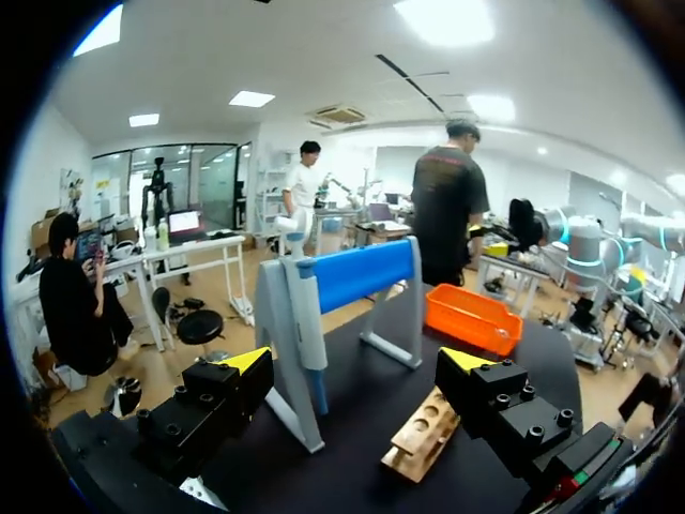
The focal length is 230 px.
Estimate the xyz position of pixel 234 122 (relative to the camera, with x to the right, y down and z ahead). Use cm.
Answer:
(-248.5, -305.1, 356.1)

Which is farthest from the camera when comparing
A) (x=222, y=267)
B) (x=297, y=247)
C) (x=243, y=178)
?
(x=243, y=178)

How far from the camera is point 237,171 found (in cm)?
479.3

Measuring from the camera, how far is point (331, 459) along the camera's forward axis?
0.799 ft

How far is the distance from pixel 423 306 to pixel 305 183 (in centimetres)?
200.1

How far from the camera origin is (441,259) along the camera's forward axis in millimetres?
1055

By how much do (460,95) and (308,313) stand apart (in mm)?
3269

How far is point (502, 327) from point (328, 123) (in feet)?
15.737

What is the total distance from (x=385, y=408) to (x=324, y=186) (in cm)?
291.2

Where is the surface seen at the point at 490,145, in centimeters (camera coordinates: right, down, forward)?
(276.0, -247.9, 347.4)

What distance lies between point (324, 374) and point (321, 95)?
3.624 m

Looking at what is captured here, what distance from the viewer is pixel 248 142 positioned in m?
4.136

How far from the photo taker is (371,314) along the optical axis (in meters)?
0.515

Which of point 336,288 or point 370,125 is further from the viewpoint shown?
point 370,125

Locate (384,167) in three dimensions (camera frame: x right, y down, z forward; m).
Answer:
(0.845, -2.727, 5.710)

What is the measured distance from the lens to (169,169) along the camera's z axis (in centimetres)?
352.2

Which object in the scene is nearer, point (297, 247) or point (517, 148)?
point (297, 247)

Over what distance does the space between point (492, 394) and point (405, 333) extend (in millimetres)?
547

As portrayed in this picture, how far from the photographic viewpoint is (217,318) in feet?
3.870

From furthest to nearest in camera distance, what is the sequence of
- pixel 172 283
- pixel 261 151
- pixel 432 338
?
1. pixel 261 151
2. pixel 172 283
3. pixel 432 338

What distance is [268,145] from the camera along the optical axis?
3982 millimetres

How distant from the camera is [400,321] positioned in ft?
2.080

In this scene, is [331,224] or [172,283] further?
[331,224]
